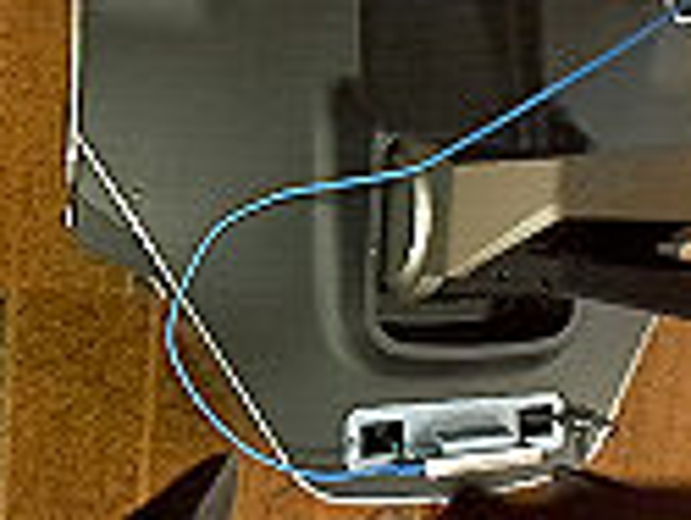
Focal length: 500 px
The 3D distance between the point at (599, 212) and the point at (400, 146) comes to 15.9 cm.
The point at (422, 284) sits 36.9 cm from the camera.
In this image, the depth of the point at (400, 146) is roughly 37.4 cm.
